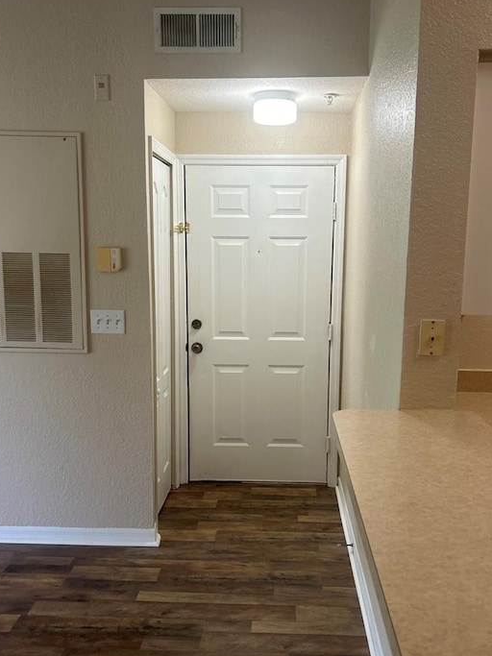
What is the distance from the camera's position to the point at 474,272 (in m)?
1.71

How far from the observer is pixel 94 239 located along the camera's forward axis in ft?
8.56

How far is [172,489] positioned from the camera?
342 centimetres

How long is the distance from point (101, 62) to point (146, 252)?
88cm

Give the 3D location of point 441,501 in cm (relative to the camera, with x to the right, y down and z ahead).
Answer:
(43, 38, 114)

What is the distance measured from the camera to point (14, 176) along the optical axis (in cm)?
259

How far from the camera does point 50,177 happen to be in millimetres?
2578

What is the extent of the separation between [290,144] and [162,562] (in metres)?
2.45

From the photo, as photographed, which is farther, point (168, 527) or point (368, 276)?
point (168, 527)

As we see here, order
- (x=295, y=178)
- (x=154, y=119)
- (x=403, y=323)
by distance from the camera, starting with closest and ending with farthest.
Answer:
1. (x=403, y=323)
2. (x=154, y=119)
3. (x=295, y=178)

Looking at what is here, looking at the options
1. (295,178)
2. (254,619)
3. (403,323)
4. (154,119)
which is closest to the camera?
(403,323)

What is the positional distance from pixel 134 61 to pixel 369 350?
1.71 meters

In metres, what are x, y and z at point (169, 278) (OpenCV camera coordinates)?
(-0.46, -0.30, 3.23)

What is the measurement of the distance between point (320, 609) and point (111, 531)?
1.16m

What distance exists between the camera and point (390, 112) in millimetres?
1956

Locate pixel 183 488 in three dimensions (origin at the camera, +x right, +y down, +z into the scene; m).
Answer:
(-0.41, 1.04, 3.45)

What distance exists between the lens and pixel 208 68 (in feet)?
8.19

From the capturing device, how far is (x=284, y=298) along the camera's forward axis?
3347 millimetres

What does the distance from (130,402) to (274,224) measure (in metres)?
1.40

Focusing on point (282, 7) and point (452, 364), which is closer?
point (452, 364)

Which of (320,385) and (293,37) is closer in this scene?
(293,37)

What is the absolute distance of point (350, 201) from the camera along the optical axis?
3142 millimetres

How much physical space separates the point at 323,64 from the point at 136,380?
175 centimetres
